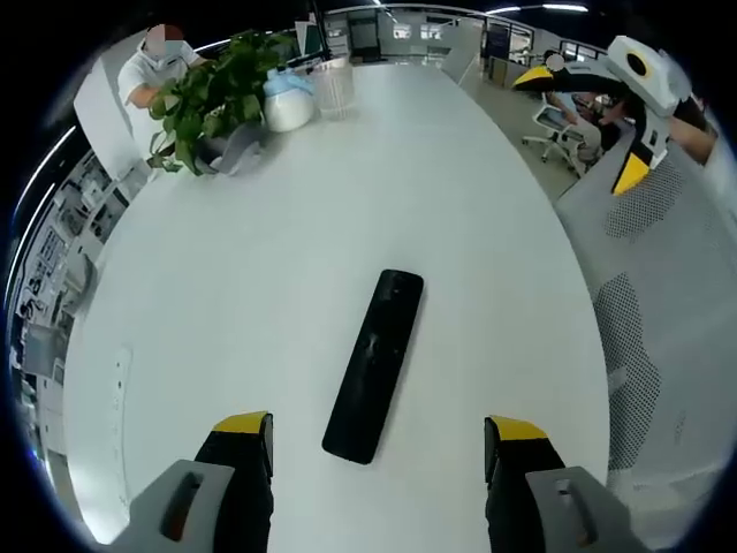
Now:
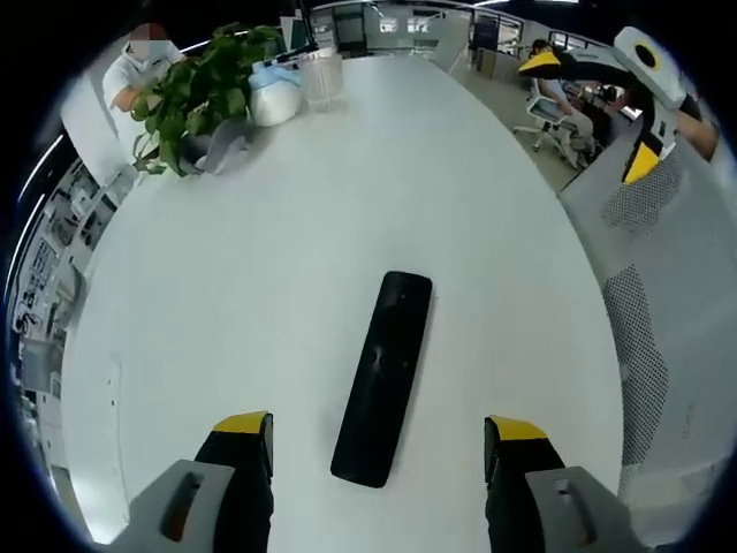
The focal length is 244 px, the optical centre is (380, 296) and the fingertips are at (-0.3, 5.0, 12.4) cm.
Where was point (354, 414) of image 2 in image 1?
[346, 400]
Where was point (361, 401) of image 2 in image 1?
[353, 390]
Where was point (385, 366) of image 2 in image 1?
[378, 352]
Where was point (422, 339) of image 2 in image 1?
[412, 331]
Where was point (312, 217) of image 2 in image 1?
[320, 219]
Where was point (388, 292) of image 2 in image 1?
[383, 287]
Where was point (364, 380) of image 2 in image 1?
[357, 367]
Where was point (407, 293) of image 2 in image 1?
[399, 288]
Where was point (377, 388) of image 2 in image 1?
[368, 373]
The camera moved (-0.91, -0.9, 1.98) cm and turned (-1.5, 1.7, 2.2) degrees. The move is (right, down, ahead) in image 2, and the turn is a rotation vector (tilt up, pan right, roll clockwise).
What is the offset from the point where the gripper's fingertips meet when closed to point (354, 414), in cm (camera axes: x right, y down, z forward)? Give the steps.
In image 1: (346, 400)
Lens distortion: too large to triangulate
Depth by eye ≈ 14.1 cm
Right of the camera ≈ -1.7 cm
Down from the camera ≈ 7.4 cm
Offset = (right, down, depth) - fingertips = (-1.7, 7.4, 14.1) - (-0.3, 5.0, 12.4) = (-1.4, 2.4, 1.7) cm
Between the fingers? no
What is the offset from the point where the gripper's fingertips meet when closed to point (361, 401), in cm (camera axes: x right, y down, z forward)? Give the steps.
In image 1: (353, 390)
Lens distortion: too large to triangulate
Depth by eye ≈ 14.4 cm
Right of the camera ≈ -1.2 cm
Down from the camera ≈ 6.6 cm
Offset = (right, down, depth) - fingertips = (-1.2, 6.6, 14.4) - (-0.3, 5.0, 12.4) = (-0.9, 1.6, 2.0) cm
Between the fingers? no
